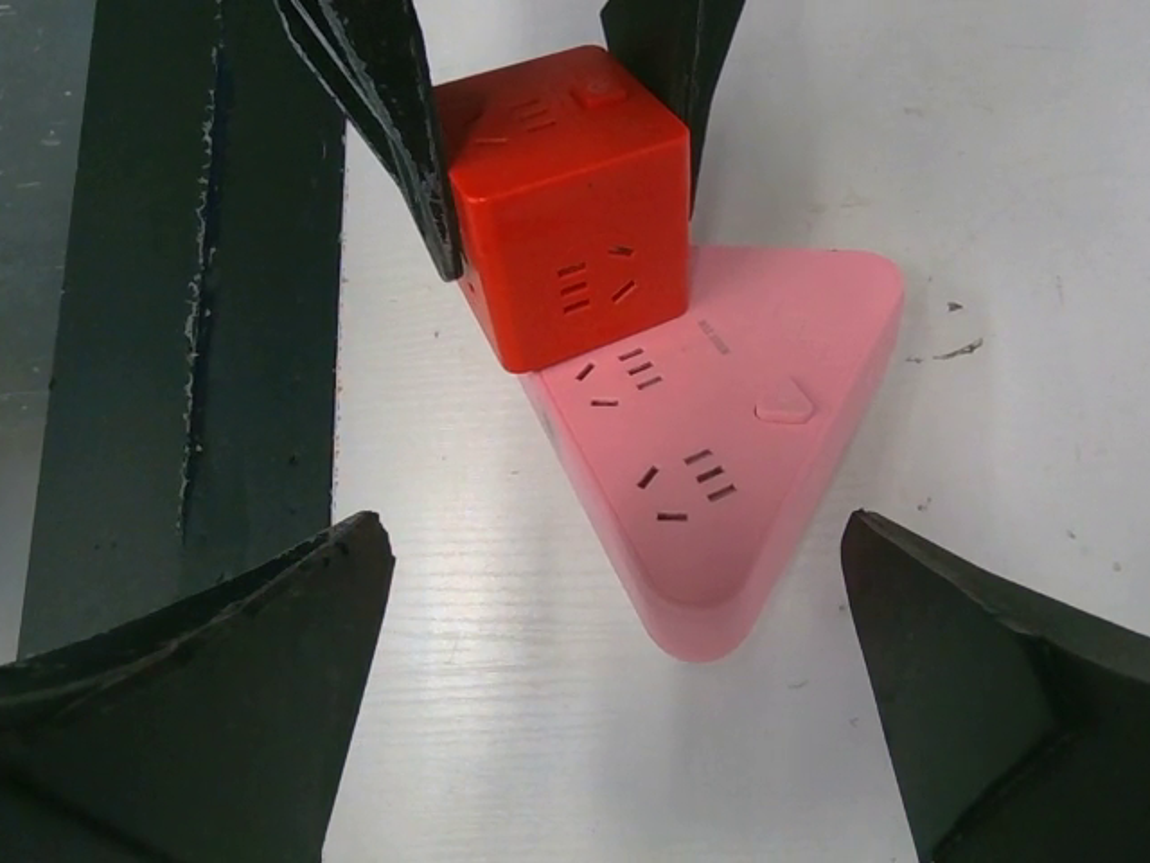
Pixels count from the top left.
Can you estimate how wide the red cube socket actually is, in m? 0.06 m.
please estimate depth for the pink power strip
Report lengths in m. 0.21 m.
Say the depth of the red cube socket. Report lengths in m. 0.19 m.
